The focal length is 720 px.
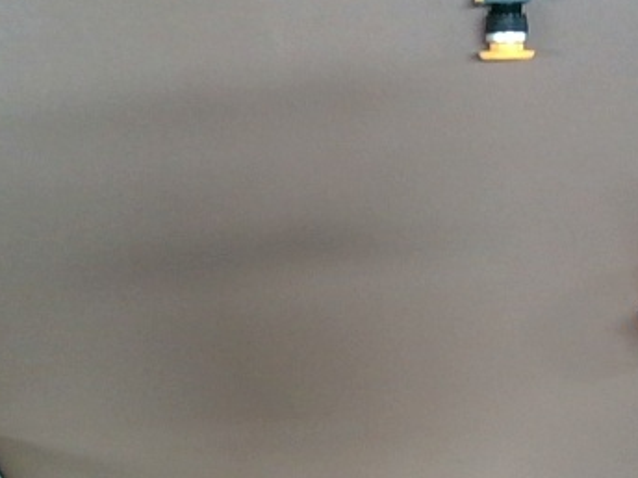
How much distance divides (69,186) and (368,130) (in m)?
0.24

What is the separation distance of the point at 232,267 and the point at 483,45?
0.26 m

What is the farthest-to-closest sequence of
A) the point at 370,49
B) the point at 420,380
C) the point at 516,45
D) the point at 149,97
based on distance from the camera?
the point at 420,380, the point at 149,97, the point at 370,49, the point at 516,45

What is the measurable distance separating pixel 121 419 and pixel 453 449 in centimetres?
29.1

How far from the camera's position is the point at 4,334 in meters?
0.64

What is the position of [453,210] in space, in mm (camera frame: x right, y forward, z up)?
(104, 547, 22)

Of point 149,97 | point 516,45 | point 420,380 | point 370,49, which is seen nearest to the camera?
point 516,45

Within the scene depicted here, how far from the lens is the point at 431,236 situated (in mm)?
556

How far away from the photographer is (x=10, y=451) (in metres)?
0.68

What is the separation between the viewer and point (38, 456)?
26.61 inches

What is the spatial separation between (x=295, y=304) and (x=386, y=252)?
8.7 centimetres

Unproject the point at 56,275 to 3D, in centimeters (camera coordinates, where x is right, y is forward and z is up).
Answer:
(-21.1, 61.4, -2.9)

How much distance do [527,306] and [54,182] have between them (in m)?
0.39

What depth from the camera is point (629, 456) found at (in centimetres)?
59.4

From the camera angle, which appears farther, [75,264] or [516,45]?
[75,264]

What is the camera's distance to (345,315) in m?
0.59

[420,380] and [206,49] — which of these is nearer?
[206,49]

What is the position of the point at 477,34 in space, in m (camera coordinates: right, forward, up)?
(0.113, 0.503, 0.146)

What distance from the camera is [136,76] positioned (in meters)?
0.55

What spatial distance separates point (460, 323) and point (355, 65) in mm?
220

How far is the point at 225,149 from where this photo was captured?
0.56 metres

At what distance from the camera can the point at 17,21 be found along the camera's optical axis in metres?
0.55
